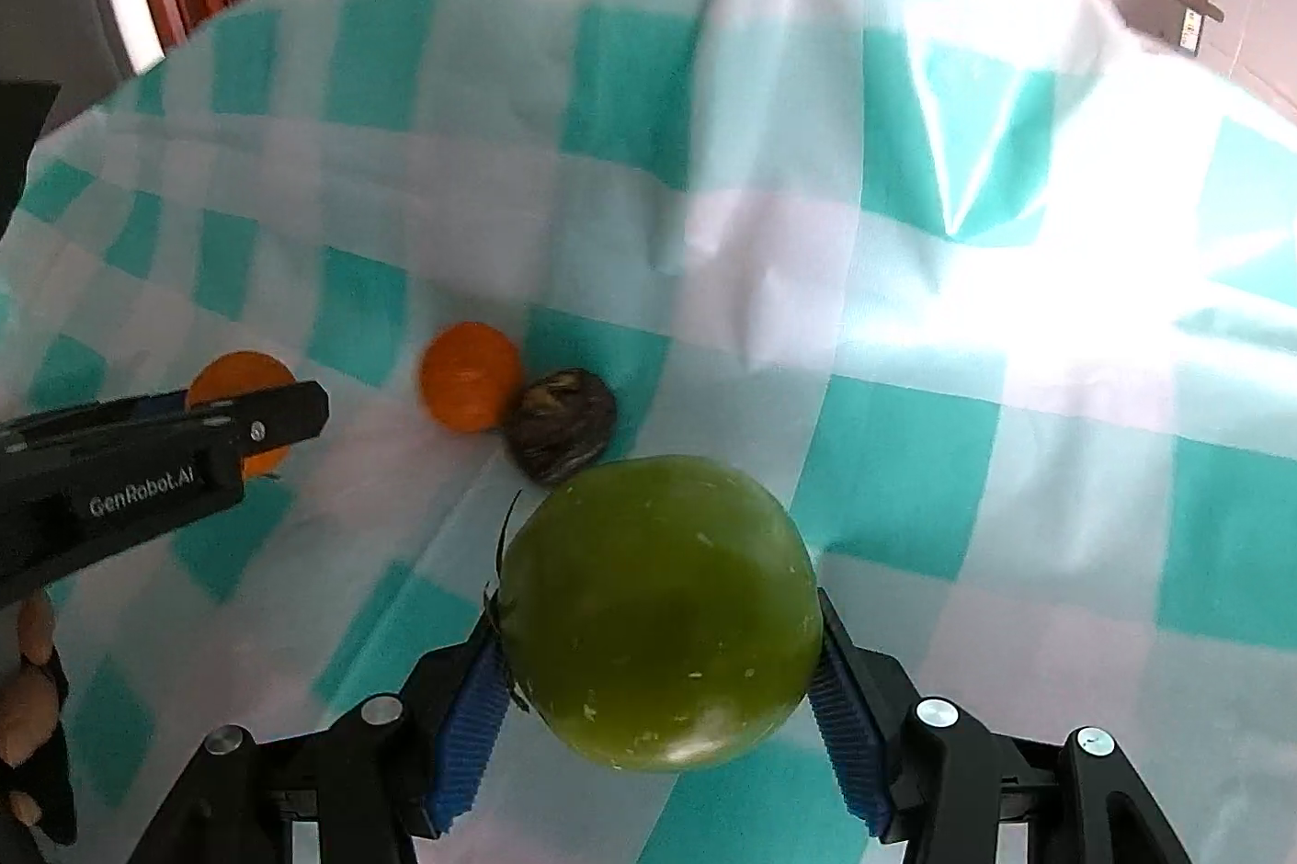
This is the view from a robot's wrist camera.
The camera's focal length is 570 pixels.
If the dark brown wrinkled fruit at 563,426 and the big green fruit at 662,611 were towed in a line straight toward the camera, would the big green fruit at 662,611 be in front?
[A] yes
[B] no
[A] yes
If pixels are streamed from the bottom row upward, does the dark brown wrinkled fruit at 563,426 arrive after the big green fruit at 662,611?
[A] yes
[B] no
[A] yes
